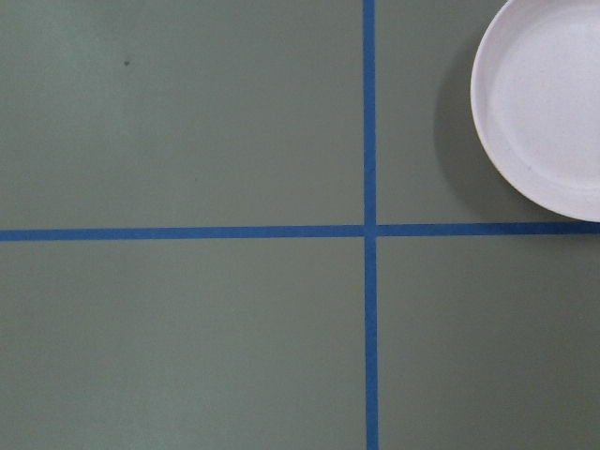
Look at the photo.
So how far away from us is the spot at (590, 247) in this picture?
a) 7.5 inches
b) 25.1 inches
c) 4.1 inches
d) 13.7 inches
d
Compute the depth of the spot at (157, 154) in camera coordinates.
a) 15.5 inches
b) 8.3 inches
a
Estimate depth: the spot at (142, 195).
a) 47.1 inches
b) 27.0 inches
c) 15.5 inches
c
how about the spot at (160, 98), is it farther than 30 inches from the camera
a) Yes
b) No
b
Guess how far the spot at (53, 411) is from the lens.
a) 15.7 inches
b) 27.9 inches
c) 49.6 inches
a
From this vantage point, how far off is the spot at (179, 79)?
a) 15.4 inches
b) 10.9 inches
a
please estimate depth for the spot at (538, 47)
a) 28.9 inches
b) 13.8 inches
c) 6.6 inches
d) 3.2 inches
b
